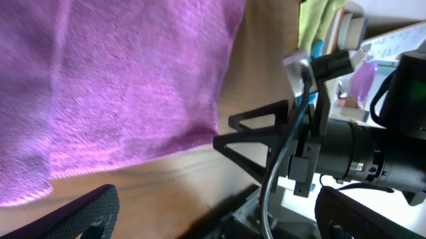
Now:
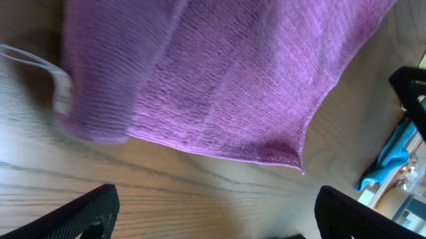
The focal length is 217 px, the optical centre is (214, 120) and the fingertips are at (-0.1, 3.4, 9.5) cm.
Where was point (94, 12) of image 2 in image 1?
out of view
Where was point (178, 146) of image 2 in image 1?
[106, 167]
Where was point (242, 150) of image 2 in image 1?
[165, 146]
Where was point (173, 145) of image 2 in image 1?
[101, 168]
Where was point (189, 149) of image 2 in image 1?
[117, 166]
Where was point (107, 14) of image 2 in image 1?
out of view
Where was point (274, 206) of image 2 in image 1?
[217, 174]
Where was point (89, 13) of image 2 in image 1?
out of view
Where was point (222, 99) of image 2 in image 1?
[129, 117]
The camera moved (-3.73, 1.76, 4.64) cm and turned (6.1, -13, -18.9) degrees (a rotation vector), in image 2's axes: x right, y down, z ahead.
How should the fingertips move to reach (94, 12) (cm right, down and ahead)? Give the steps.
Match in image 1: out of view, so can't triangulate
Depth ≈ 9.1 cm
Right of the camera = (x - centre x) * depth / focal length = (94 - 214) * 9.1 / 217 = -5.0 cm
Down from the camera = (y - centre y) * depth / focal length = (12 - 120) * 9.1 / 217 = -4.5 cm
From the fingertips = (right, down, depth) - fingertips = (-5.0, -4.5, 9.1) - (-0.1, 3.4, 9.5) = (-4.9, -7.9, -0.4) cm
Would closing now pinch that exact spot? no
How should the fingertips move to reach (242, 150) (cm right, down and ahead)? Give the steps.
Match in image 1: (165, 146)
Lens distortion: small
Corrected for the turn = (165, 146) rotated by (-6.1, 13, 18.9) degrees = (204, 159)
Shift in x = 204 - 242 = -38 px
Pixels from centre = 204 - 214 = -10 px
Depth = (focal length * move right - pixels from centre * move ahead) / shift = (217 * (-3.73) - (-10) * 4.64) / (-38) = (-809.41 - (-46.4)) / (-38) = -763.01 / (-38) = 20.1 cm
Right of the camera = (x - centre x) * depth / focal length = (242 - 214) * 20.1 / 217 = 2.6 cm
Down from the camera = (y - centre y) * depth / focal length = (150 - 120) * 20.1 / 217 = 2.8 cm
From the fingertips = (right, down, depth) - fingertips = (2.6, 2.8, 20.1) - (-0.1, 3.4, 9.5) = (2.7, -0.6, 10.6) cm
Would closing now pinch that exact spot? no
